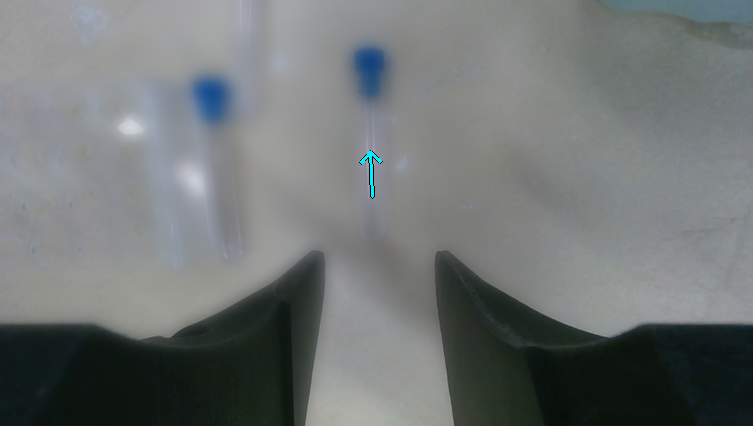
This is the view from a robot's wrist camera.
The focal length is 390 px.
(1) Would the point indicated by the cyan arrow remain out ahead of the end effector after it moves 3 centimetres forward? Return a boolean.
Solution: true
